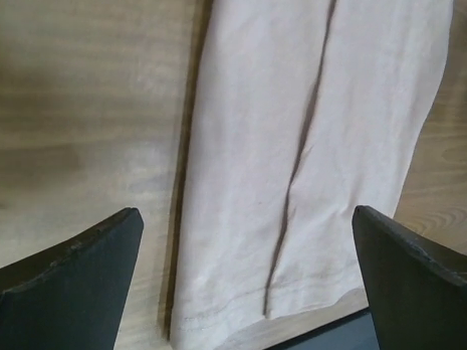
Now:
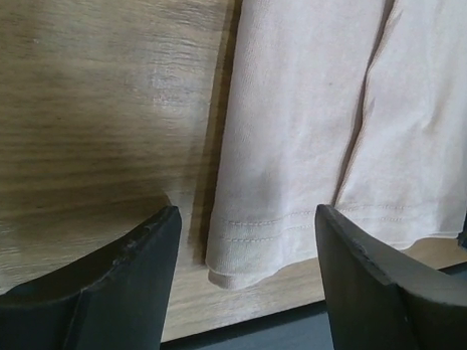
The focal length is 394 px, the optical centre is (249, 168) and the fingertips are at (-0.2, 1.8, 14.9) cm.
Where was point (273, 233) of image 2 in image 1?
[218, 320]
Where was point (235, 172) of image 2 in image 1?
[187, 284]
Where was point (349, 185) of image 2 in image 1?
[280, 269]
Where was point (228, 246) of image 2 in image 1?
[185, 335]
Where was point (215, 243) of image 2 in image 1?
[175, 332]
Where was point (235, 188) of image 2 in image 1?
[188, 295]
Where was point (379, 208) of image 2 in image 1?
[307, 279]
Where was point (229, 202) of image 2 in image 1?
[184, 305]
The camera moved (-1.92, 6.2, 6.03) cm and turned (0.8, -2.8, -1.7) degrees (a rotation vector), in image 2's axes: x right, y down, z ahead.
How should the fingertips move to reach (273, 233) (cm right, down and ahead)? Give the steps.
Same point in image 1: (218, 320)
Lens distortion: small
Corrected for the turn = (218, 320) rotated by (-0.8, 2.8, 1.7) degrees = (233, 325)
Disparity in y = 325 - 233 = 92 px
Pixels from centre = 325 - 168 = 157 px
Depth = (focal length * move down - pixels from centre * move ahead) / disparity = (394 * 6.2 - 157 * 6.03) / 92 = (2442.8 - 946.71) / 92 = 1496.09 / 92 = 16.3 cm
Right of the camera = (x - centre x) * depth / focal length = (273 - 249) * 16.3 / 394 = 1.0 cm
Down from the camera = (y - centre y) * depth / focal length = (233 - 168) * 16.3 / 394 = 2.7 cm
From the fingertips = (right, down, depth) - fingertips = (1.0, 2.7, 16.3) - (-0.2, 1.8, 14.9) = (1.2, 0.9, 1.4) cm
Between the fingers? maybe
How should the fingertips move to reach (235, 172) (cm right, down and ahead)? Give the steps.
Same point in image 1: (187, 284)
Lens distortion: small
Corrected for the turn = (187, 284) rotated by (-0.8, 2.8, 1.7) degrees = (203, 288)
Disparity in y = 288 - 172 = 116 px
Pixels from centre = 288 - 168 = 120 px
Depth = (focal length * move down - pixels from centre * move ahead) / disparity = (394 * 6.2 - 120 * 6.03) / 116 = (2442.8 - 723.6) / 116 = 1719.2 / 116 = 14.8 cm
Right of the camera = (x - centre x) * depth / focal length = (235 - 249) * 14.8 / 394 = -0.5 cm
Down from the camera = (y - centre y) * depth / focal length = (172 - 168) * 14.8 / 394 = 0.2 cm
From the fingertips = (right, down, depth) - fingertips = (-0.5, 0.2, 14.8) - (-0.2, 1.8, 14.9) = (-0.3, -1.6, -0.1) cm
Between the fingers? maybe
